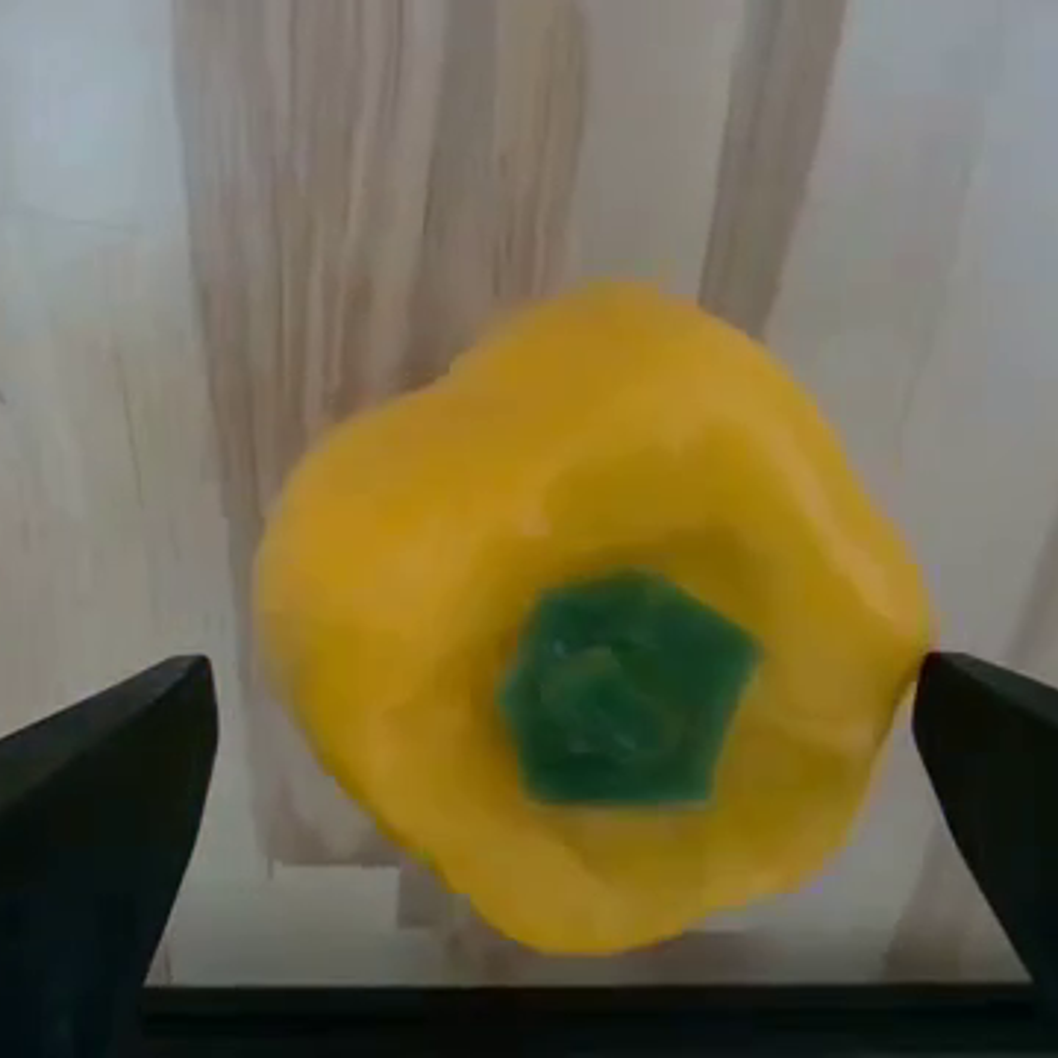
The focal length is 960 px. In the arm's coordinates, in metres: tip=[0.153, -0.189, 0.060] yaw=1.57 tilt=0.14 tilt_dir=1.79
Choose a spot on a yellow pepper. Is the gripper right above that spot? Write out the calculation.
Yellow pepper: pixel (586, 612)
Where the gripper would land: (567, 704)
Offset right in the image ≈ 0.002 m
Offset up in the image ≈ 0.010 m
Image right, in the arm's axes = (cos(yaw), sin(yaw)) = (cos(1.57), sin(1.57)) = (0.001, 1.000)
Image up, in the arm's axes = (-sin(yaw), cos(yaw)) = (-1.000, 0.001)
Move = offset right · image right + offset up · image up = 0.002 · (0.001, 1.000) + 0.010 · (-1.000, 0.001) = (-0.010, 0.002) m
New position = tip + move = (0.153, -0.189) + (-0.010, 0.002) = (0.143, -0.187) m
Length of the move = √((-0.010)² + 0.002²) = 0.010 m
Lined up (within 0.02 m)? 0.010 < 0.02, so yes
